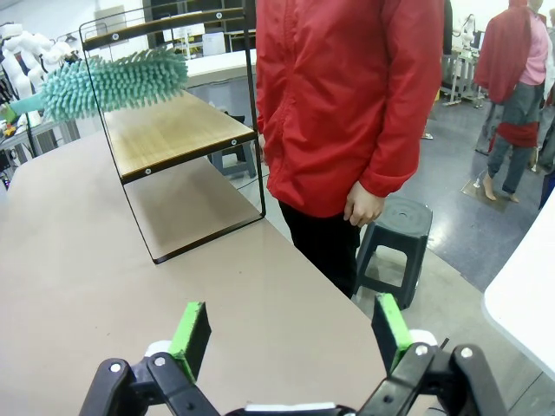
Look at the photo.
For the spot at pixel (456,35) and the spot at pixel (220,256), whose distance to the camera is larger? the spot at pixel (456,35)
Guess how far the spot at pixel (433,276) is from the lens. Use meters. 1.43 meters
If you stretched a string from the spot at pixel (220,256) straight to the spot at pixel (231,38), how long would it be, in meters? 6.30 meters
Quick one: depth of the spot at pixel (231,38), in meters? 5.56 meters
